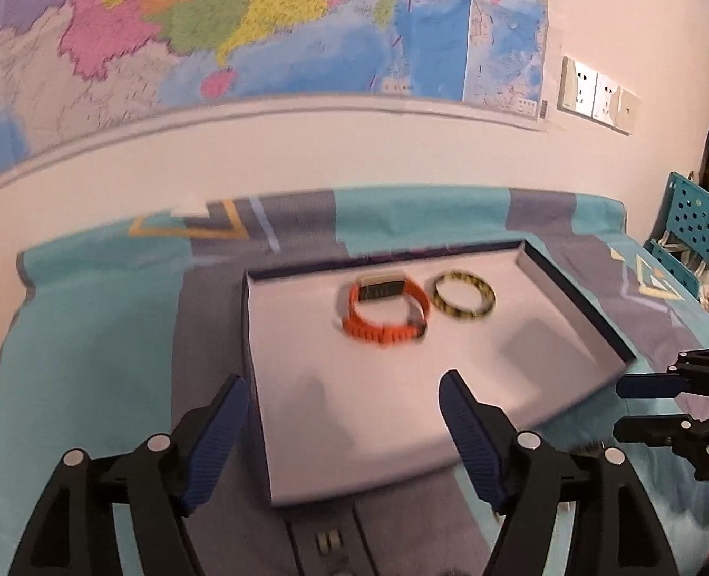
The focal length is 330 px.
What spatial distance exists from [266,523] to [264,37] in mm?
388

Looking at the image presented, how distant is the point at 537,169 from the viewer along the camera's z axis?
41.8 cm

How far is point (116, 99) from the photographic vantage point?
0.730 ft

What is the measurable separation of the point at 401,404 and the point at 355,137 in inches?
10.93

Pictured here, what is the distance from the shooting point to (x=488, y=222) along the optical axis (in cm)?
42.1

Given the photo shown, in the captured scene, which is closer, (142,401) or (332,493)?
(332,493)

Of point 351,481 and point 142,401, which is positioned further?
point 142,401

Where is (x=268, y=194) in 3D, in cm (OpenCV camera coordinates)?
(-9.6, -10.6, 34.4)

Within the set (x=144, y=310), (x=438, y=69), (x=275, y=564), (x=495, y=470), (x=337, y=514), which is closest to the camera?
(x=495, y=470)

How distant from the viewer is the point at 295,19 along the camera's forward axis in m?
0.233

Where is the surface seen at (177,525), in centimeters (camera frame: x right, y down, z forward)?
(-3.4, 4.7, 4.4)

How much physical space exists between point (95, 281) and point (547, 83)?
642 mm

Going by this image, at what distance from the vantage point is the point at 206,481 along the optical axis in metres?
0.068

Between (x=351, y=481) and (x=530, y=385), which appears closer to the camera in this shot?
(x=351, y=481)

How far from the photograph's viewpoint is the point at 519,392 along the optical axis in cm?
21.2

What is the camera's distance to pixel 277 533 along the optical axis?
13.4cm

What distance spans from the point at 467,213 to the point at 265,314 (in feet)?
0.966

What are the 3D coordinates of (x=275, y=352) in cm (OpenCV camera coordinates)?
(-5.8, 4.8, 23.1)

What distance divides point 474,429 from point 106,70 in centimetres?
40.4

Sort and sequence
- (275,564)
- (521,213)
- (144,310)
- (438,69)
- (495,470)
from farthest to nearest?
(521,213), (438,69), (144,310), (275,564), (495,470)

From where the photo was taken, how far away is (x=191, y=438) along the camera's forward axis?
73mm

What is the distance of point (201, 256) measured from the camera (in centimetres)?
34.1

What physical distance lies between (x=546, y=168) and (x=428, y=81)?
0.250 metres
